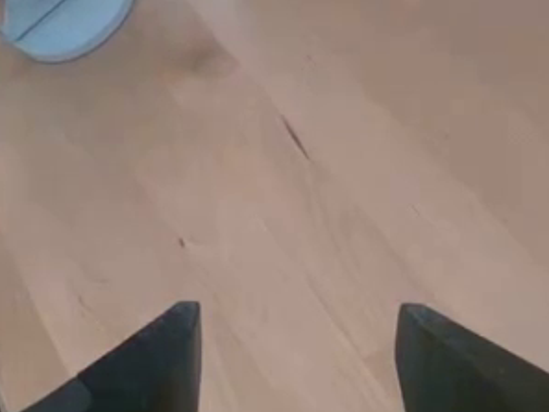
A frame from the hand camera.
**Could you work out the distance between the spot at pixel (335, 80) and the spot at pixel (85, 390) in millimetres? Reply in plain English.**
From the spot at pixel (335, 80) to the spot at pixel (85, 390) it is 300 mm.

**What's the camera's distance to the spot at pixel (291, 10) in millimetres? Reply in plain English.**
The distance between the lens and the spot at pixel (291, 10) is 373 mm.

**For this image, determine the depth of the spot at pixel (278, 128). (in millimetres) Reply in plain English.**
The camera sees the spot at pixel (278, 128) at a depth of 346 mm.

